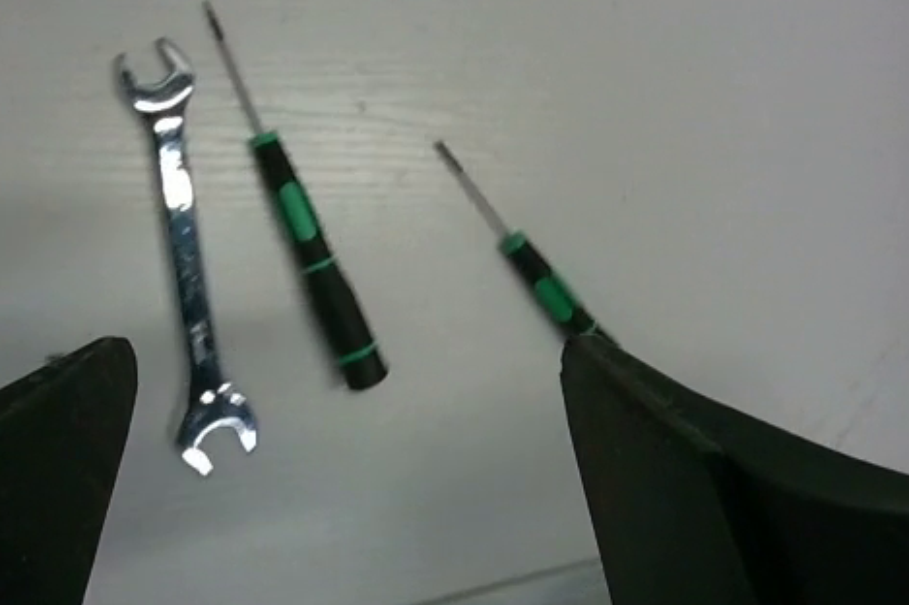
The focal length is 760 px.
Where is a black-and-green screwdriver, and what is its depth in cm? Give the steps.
Location: (338, 311)
Edges: (205, 2), (370, 387)
Size in the image = sqrt((370 - 205)**2 + (387 - 2)**2) = 419 px
Real size ~ 14.9 cm
Distance = focal length * real size / size in the image = 760 * 14.9 / 419 = 27.0 cm
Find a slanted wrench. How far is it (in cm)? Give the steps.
Location: (218, 404)
Edges: (153, 83), (215, 429)
Size in the image = sqrt((215 - 153)**2 + (429 - 83)**2) = 352 px
Real size ~ 12.3 cm
Distance = focal length * real size / size in the image = 760 * 12.3 / 352 = 26.6 cm
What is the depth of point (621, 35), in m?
0.32
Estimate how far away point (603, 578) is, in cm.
34.0
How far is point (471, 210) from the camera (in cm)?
30.4
